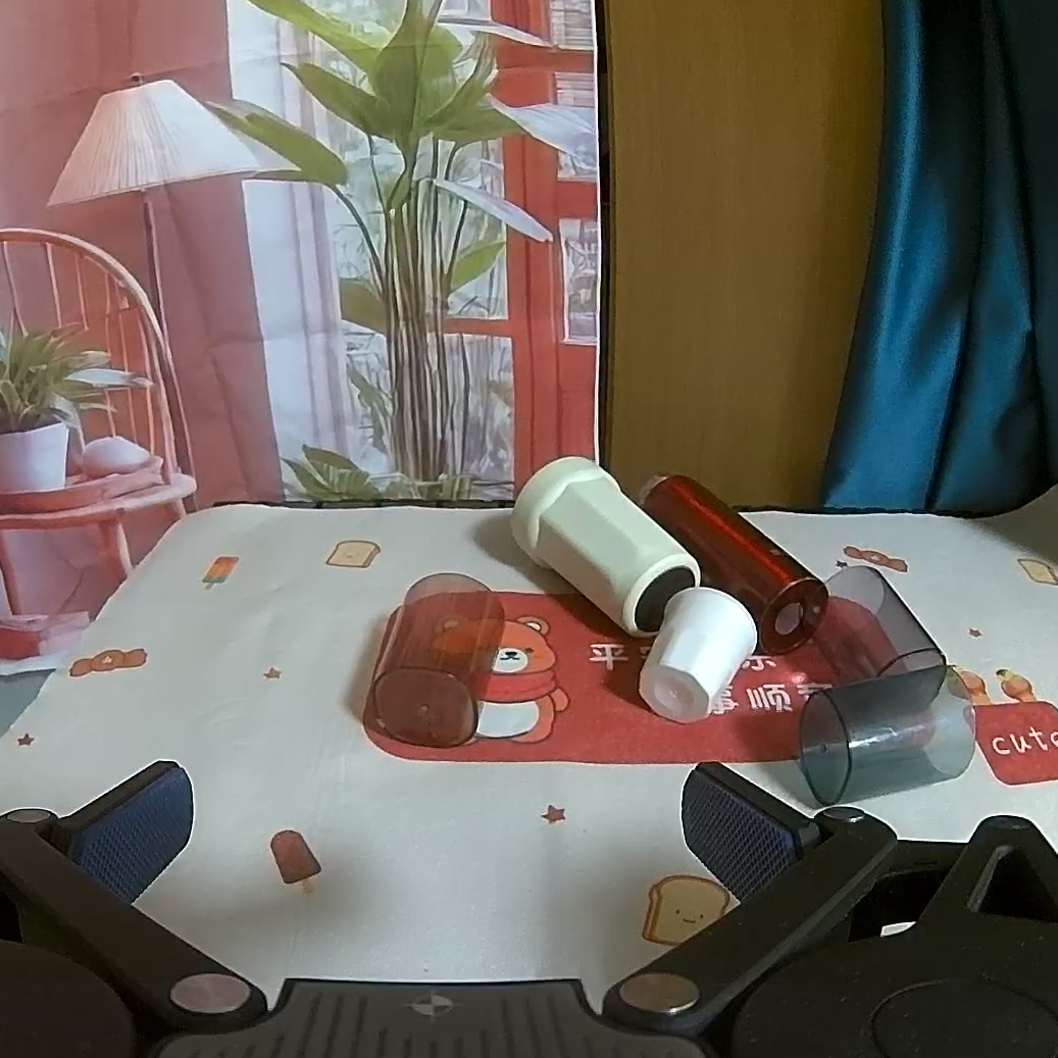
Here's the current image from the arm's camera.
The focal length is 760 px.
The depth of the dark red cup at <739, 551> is 0.524m.
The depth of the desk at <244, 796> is 0.418m.
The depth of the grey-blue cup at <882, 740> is 0.352m.
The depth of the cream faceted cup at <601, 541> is 0.518m.
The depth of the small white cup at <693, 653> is 0.431m.
